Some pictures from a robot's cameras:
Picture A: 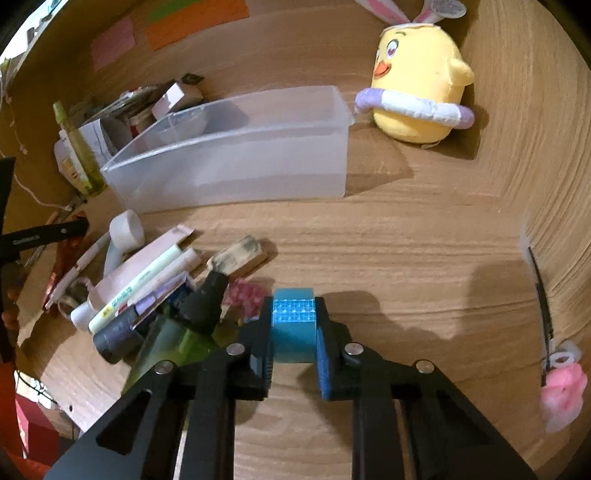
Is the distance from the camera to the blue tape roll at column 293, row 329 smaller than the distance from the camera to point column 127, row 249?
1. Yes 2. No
1.
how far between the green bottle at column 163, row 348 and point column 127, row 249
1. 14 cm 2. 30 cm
1.
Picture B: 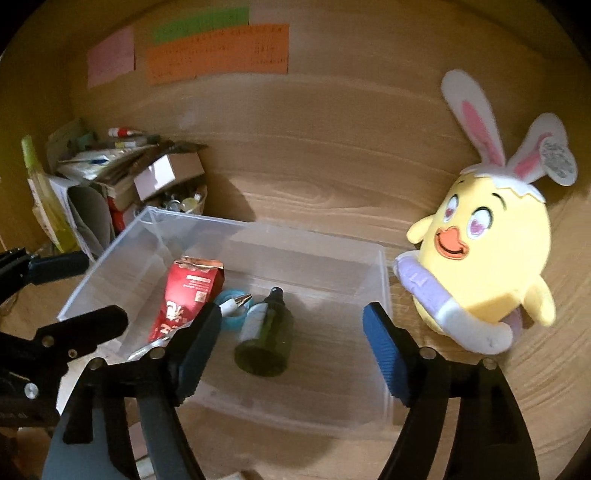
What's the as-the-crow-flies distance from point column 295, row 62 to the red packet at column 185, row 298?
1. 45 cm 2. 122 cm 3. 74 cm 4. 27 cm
4.
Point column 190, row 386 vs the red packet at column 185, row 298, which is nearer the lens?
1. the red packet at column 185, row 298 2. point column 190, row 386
2.
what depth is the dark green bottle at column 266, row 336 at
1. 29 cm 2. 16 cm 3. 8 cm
2.
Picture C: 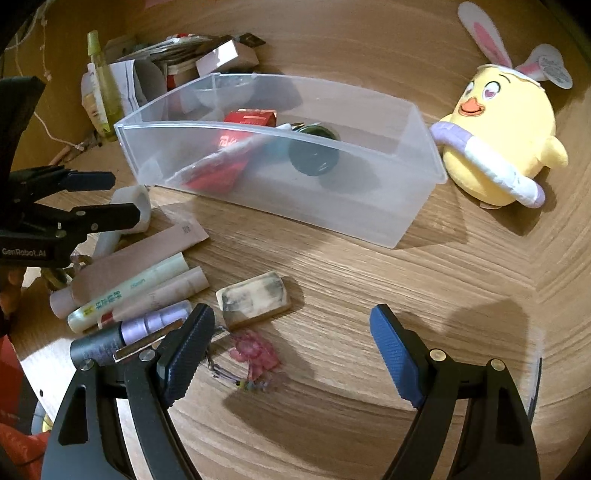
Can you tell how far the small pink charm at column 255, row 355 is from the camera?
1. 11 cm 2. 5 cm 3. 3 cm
1.
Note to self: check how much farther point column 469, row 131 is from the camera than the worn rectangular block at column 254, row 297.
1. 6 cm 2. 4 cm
2.
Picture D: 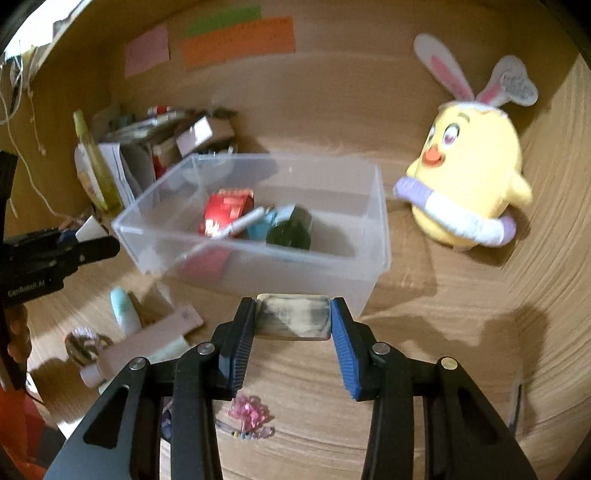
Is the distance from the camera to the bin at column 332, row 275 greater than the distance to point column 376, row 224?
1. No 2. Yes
1.
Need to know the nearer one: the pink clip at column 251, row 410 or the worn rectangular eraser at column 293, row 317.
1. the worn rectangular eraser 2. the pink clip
1.
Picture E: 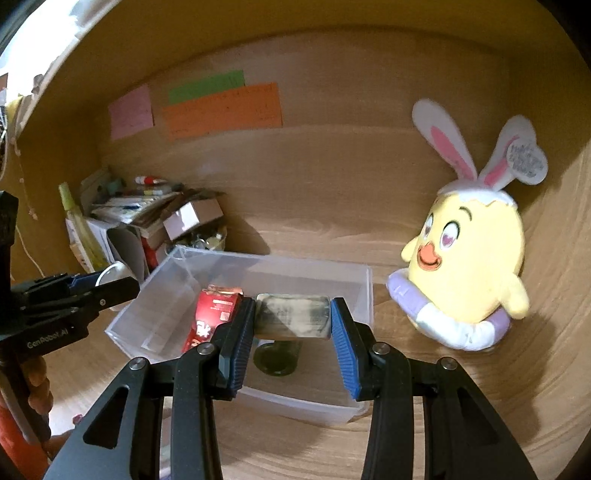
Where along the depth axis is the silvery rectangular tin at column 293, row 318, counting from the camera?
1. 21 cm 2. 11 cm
2.
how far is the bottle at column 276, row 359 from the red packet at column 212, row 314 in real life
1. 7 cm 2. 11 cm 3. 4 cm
2.
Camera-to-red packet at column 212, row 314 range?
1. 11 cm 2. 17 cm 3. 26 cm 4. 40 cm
3.
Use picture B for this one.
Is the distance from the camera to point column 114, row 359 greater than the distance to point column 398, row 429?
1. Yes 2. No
1.
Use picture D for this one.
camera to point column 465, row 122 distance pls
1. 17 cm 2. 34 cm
1.
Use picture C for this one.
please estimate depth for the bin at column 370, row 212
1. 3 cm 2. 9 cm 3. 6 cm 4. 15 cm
4.
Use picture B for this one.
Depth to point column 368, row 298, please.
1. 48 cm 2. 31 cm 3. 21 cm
3.
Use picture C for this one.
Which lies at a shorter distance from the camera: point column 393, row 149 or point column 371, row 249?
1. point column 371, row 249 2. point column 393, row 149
1.
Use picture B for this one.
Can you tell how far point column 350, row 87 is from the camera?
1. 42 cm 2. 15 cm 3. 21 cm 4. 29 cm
3.
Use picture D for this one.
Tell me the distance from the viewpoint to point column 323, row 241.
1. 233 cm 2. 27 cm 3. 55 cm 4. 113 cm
2.
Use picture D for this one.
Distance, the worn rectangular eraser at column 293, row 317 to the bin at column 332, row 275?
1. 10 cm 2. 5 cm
2.
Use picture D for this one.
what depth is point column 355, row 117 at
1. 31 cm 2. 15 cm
1.
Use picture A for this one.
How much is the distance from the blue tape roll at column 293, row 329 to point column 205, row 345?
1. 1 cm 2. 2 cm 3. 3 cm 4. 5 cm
4.
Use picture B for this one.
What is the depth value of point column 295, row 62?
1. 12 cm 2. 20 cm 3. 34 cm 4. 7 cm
2.
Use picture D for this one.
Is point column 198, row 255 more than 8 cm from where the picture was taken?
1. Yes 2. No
1.
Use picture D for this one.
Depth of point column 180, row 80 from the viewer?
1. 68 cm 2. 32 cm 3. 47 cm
2.
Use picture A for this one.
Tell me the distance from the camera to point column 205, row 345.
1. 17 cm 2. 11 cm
2.
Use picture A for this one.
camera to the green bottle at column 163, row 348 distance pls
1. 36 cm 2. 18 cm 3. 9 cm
3.
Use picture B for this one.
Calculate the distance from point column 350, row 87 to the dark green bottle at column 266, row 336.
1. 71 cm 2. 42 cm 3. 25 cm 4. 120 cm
3.
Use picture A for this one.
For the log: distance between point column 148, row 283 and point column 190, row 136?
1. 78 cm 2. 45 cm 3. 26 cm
3.
